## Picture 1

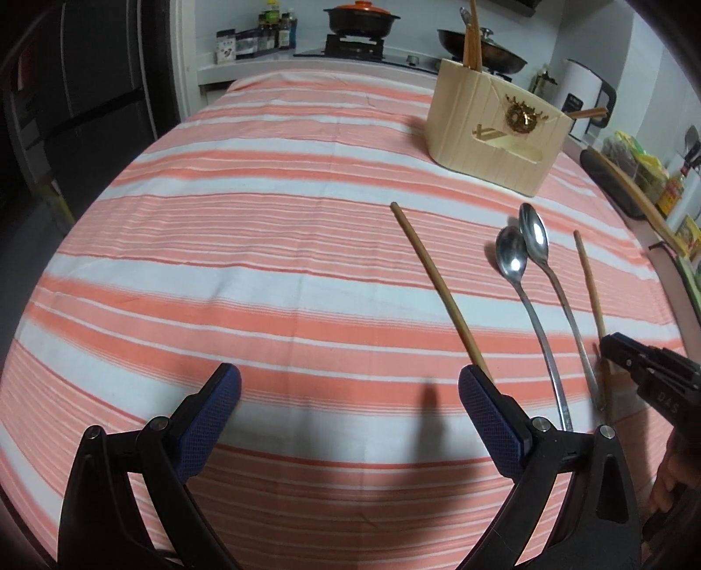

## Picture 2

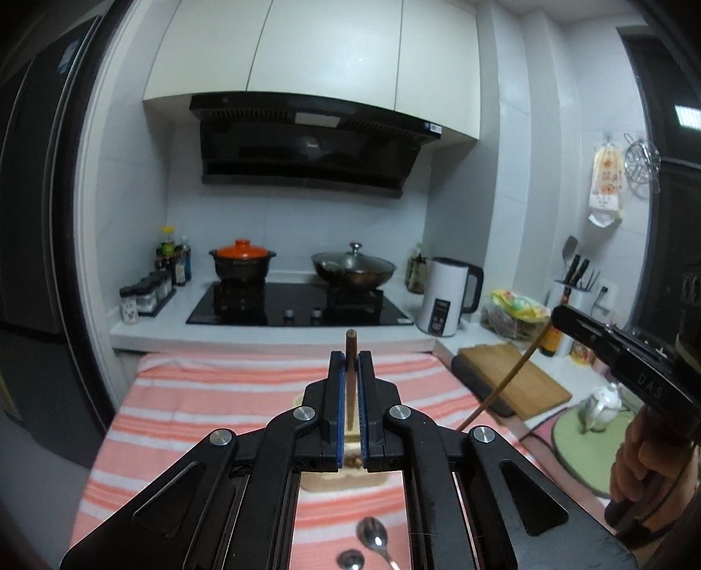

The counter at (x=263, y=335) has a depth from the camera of 73.3 cm.
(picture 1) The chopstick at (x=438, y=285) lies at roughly 17.3 cm from the camera.
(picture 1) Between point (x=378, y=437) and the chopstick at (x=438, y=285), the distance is 10.4 cm.
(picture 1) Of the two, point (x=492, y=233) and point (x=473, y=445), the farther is point (x=492, y=233).
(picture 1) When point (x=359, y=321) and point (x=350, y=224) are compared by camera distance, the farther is point (x=350, y=224).
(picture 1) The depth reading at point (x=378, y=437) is 11.7 cm.
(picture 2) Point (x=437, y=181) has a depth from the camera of 120.3 cm.
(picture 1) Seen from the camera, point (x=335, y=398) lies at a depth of 12.7 cm.
